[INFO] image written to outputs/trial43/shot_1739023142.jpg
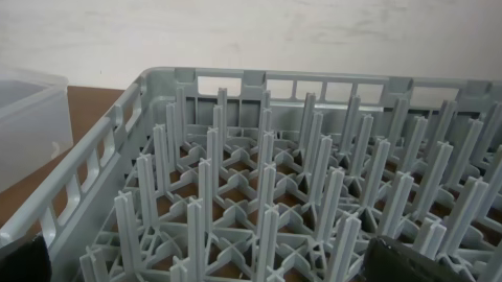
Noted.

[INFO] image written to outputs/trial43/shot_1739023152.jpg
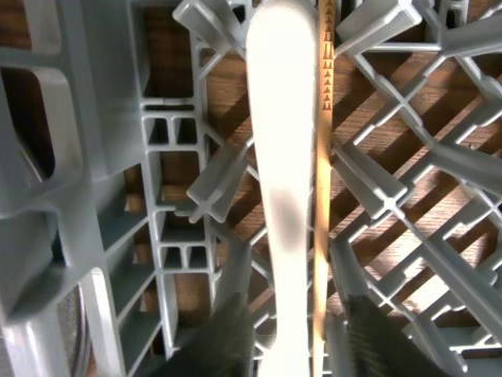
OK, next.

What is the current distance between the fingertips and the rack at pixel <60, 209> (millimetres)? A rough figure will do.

83

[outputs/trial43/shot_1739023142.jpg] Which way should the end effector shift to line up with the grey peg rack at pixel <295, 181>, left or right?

right

